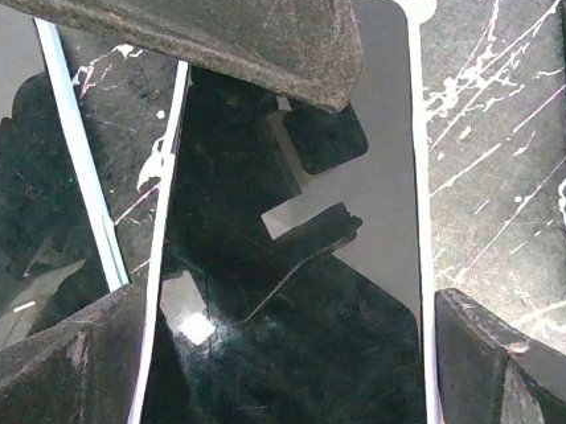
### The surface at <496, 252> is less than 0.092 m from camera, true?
No.

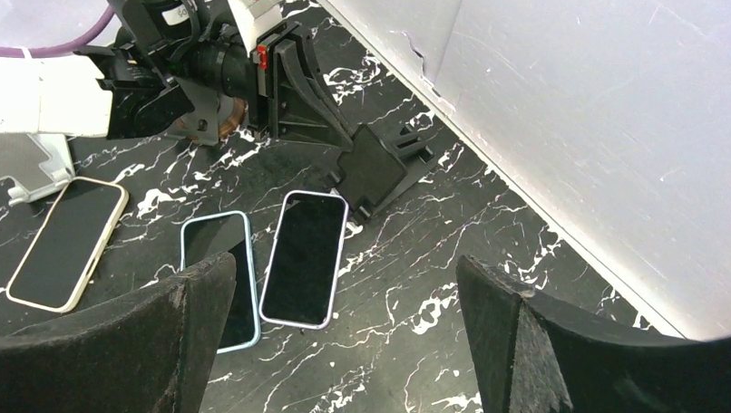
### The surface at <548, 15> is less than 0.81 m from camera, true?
Yes.

